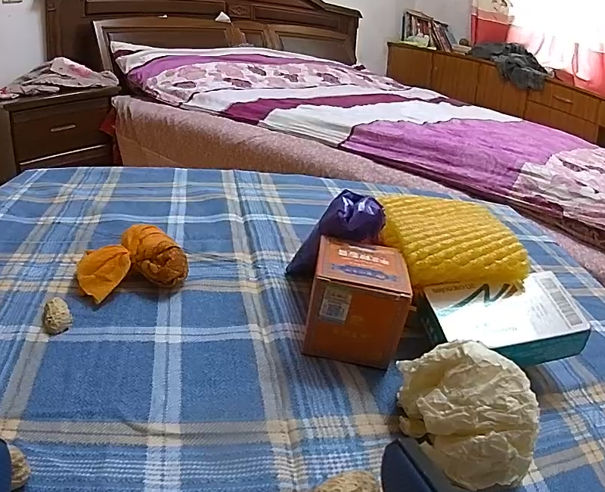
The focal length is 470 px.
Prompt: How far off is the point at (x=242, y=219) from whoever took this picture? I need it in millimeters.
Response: Roughly 371 millimeters

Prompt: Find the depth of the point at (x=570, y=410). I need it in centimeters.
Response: Roughly 20.8 centimeters

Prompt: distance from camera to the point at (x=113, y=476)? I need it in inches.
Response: Roughly 5.5 inches

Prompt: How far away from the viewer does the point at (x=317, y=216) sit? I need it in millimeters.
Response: Roughly 400 millimeters

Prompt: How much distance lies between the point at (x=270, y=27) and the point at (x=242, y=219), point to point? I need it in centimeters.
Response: Roughly 239.0 centimeters

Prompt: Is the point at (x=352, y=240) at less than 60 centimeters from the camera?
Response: Yes

